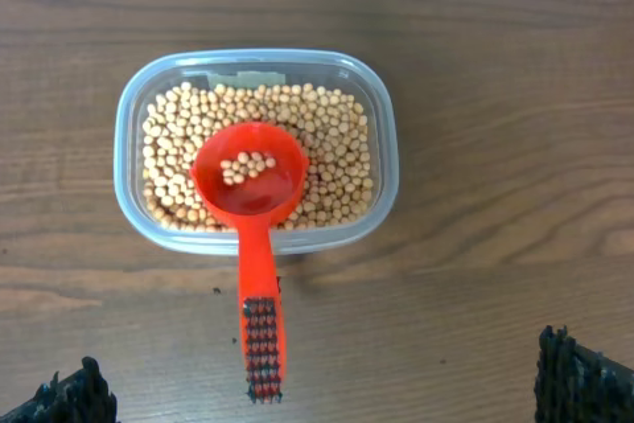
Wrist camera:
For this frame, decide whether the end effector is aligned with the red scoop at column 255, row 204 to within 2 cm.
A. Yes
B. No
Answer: B
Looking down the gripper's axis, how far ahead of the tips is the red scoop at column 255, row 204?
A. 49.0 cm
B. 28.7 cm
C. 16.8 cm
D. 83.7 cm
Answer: C
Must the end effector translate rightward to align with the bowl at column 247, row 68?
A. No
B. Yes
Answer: A
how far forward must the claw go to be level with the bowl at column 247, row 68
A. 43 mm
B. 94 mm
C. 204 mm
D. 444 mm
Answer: C
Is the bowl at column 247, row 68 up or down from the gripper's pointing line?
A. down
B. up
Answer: B
